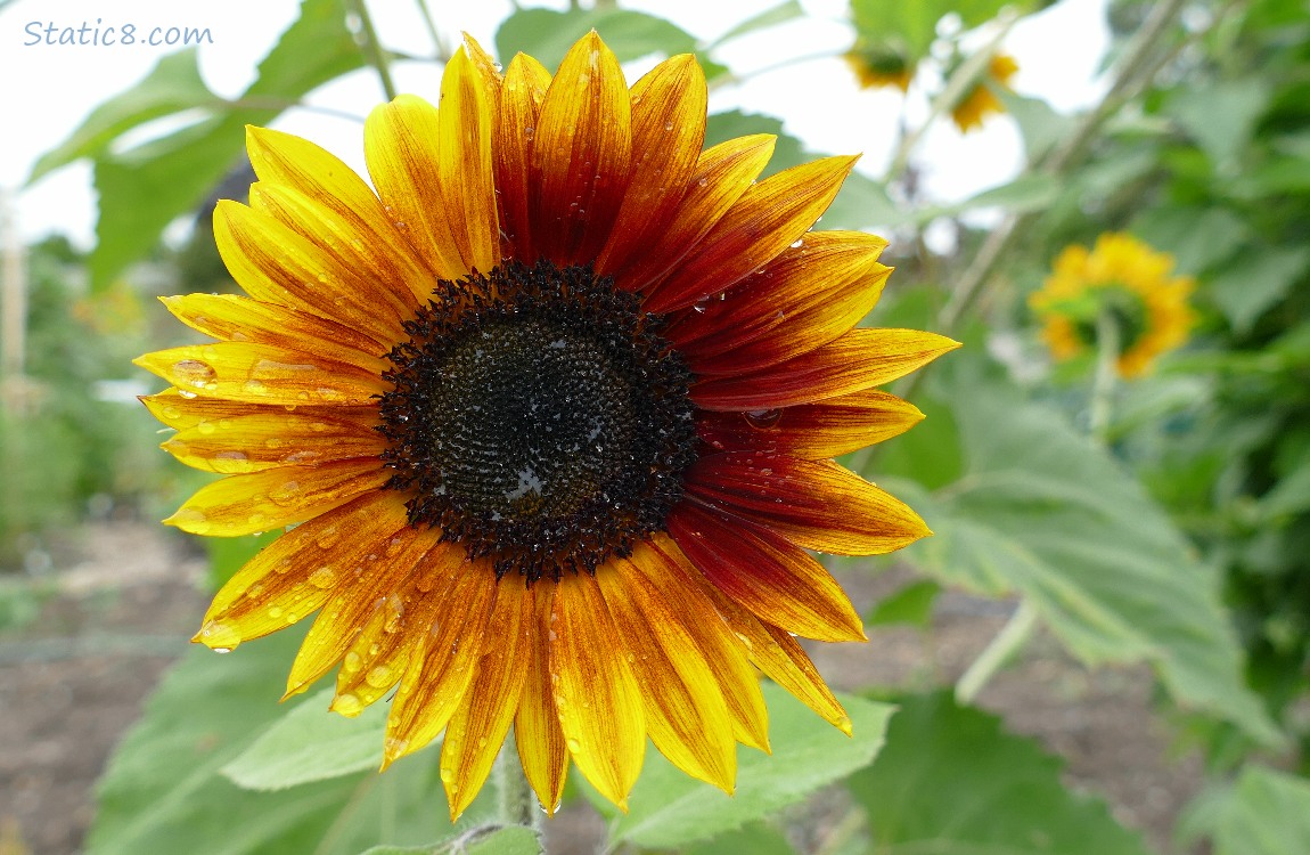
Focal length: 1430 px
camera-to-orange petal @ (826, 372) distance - 24cm
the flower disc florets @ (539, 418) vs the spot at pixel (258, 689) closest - the flower disc florets @ (539, 418)
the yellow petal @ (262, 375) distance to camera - 23cm
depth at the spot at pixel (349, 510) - 24cm
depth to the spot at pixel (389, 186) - 23cm
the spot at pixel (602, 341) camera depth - 27cm
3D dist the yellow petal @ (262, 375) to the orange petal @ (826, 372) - 9cm
